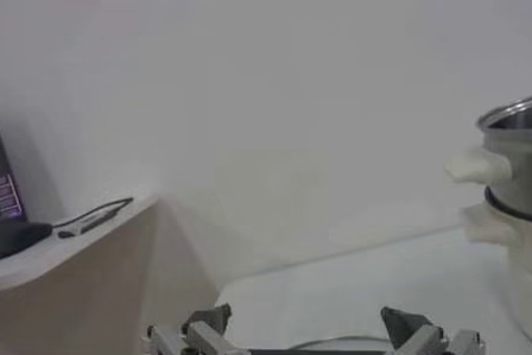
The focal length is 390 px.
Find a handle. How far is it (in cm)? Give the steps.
Location: (479, 166)
Edge pixels: (444, 166), (511, 166)
Span in pixels = 511 − 444 = 67 px
Physical span ≈ 5.9 cm
Distance = focal length × physical span ÷ span in pixels = 390 × 5.9 ÷ 67 = 34.3 cm
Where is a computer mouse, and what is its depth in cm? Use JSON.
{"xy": [10, 236], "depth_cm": 53.5}
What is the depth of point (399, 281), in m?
0.58
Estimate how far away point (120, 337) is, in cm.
85.5
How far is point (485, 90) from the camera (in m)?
0.63
